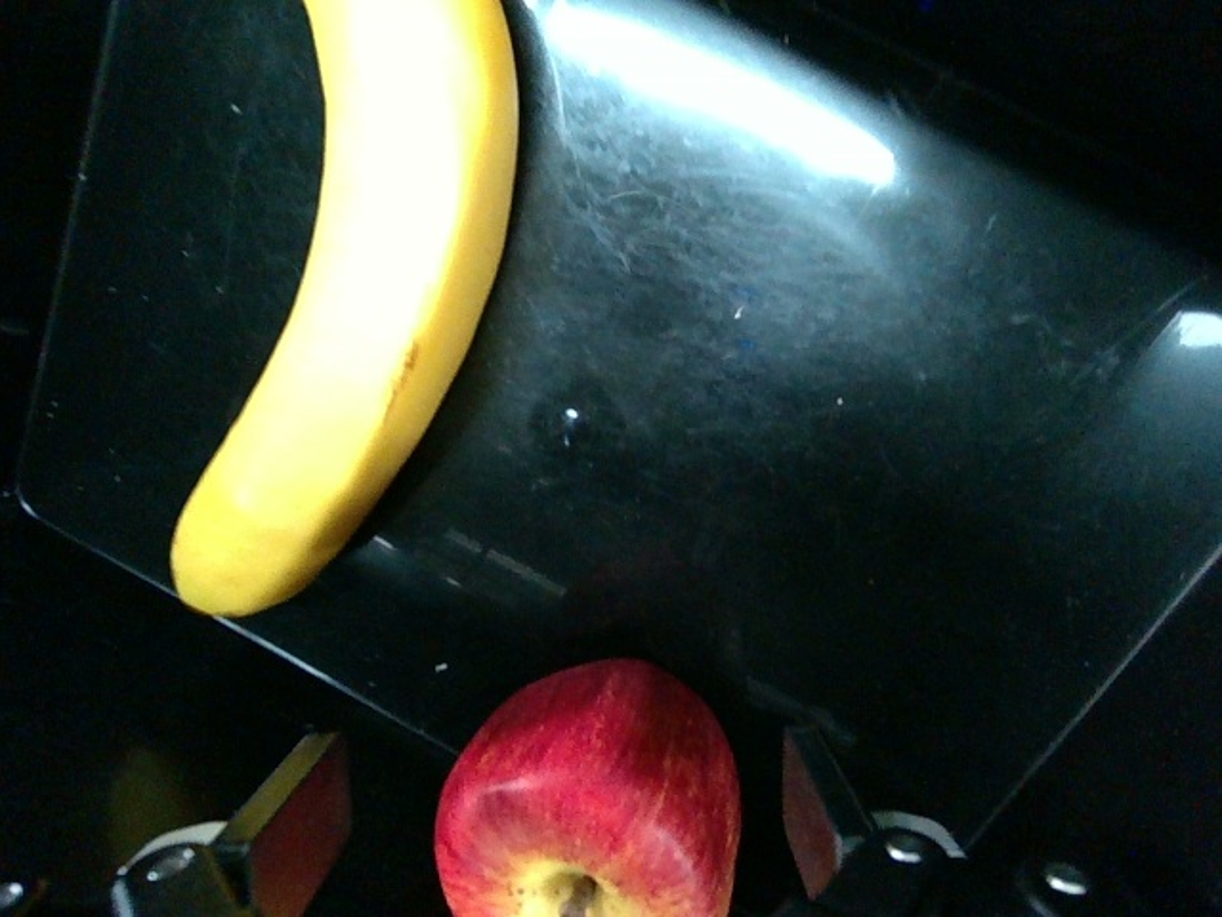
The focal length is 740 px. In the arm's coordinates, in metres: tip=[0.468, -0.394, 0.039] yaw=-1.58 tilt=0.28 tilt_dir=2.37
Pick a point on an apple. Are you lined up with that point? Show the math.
Apple: at (589, 788)
Where the gripper would land: (570, 746)
Error right in the picture ≈ 0.007 m
Error up in the picture ≈ 0.001 m
Picture right, in the arm's axes = (cos(yaw), sin(yaw)) = (cos(-1.58), sin(-1.58)) = (-0.009, -1.000)
Picture up, in the arm's axes = (-sin(yaw), cos(yaw)) = (1.000, -0.009)
Move = error right * picture right + error up * picture up = 0.007 * (-0.009, -1.000) + 0.001 * (1.000, -0.009) = (0.001, -0.007) m
Target = tip + move = (0.468, -0.394) + (0.001, -0.007) = (0.469, -0.401) m
Length of the move = sqrt(0.001^2 + (-0.007)^2) = 0.007 m
Lined up (within 0.02 m)? 0.007 < 0.02, so yes
